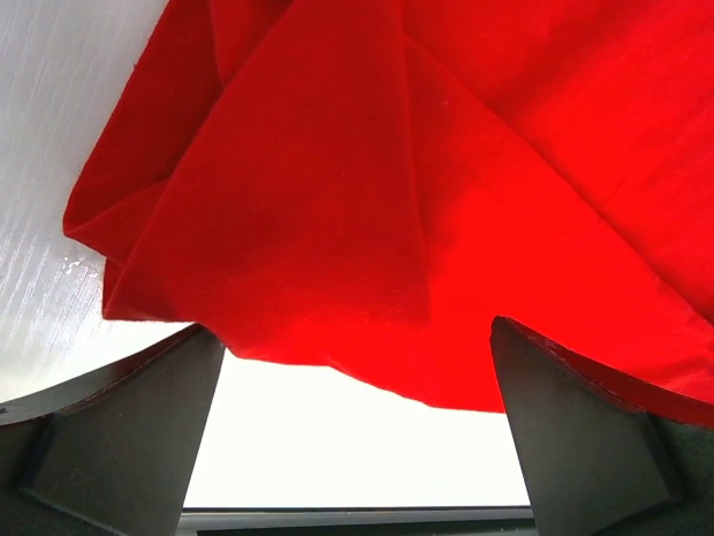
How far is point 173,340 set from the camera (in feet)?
0.384

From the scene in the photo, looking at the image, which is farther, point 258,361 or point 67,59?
point 258,361

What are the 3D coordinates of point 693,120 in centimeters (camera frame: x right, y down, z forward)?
(12.7, -5.6, 16.8)

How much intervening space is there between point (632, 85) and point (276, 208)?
0.124 metres

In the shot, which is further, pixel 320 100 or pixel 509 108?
pixel 509 108

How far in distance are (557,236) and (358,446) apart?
0.146 meters

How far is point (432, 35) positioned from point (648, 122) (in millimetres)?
96

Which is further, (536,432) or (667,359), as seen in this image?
(667,359)

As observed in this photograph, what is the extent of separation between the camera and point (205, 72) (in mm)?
106

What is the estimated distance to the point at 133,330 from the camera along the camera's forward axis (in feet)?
0.481

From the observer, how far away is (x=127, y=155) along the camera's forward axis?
11.1cm

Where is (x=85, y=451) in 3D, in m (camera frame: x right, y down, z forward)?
(-0.046, 0.031, 0.075)

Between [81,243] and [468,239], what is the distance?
123 millimetres

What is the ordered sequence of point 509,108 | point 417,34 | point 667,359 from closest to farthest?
point 417,34 < point 509,108 < point 667,359

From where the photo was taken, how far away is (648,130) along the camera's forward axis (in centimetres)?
16.4

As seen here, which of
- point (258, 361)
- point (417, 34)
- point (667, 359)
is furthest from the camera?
point (667, 359)

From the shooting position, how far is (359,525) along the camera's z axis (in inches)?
11.93

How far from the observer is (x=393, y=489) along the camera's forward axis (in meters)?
0.285

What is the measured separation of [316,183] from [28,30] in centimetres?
6.9

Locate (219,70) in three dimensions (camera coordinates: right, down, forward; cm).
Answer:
(-3.1, -4.5, 10.3)

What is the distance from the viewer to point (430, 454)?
27.2 centimetres

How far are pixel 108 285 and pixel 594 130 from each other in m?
0.164

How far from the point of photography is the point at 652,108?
0.157 m
